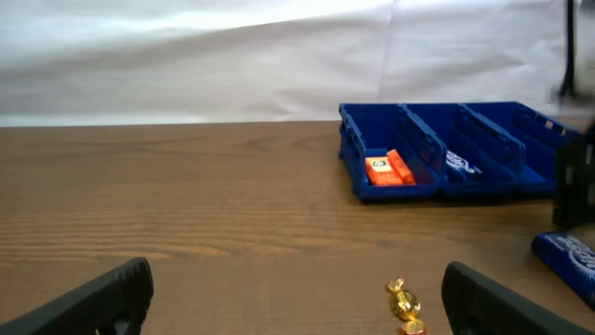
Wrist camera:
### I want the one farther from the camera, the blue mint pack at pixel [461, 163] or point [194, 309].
The blue mint pack at pixel [461, 163] is further.

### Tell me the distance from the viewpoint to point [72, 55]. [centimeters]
The depth is 55.6cm.

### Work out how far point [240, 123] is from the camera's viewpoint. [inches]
I'd estimate 24.4in.

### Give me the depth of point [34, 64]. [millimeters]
Around 563mm.

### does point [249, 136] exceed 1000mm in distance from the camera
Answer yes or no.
No.

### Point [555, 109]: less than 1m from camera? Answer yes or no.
Yes.

